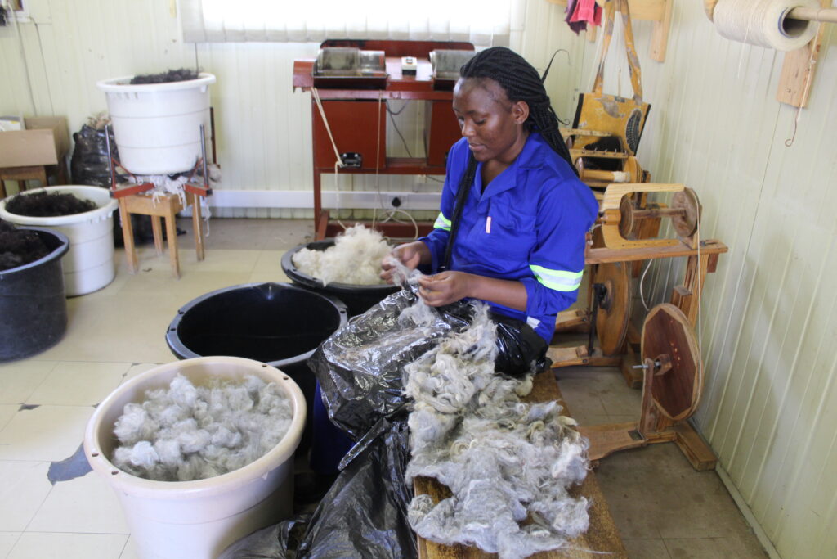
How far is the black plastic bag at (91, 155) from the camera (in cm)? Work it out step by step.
Edges: (94, 126), (94, 185)
Actual size ≈ 33.4 cm
Size in pixels = 185 - 126 = 59 px
Focal length ≈ 640 px
Distance = focal length * actual size / size in pixels = 640 * 33.4 / 59 = 362.3 cm
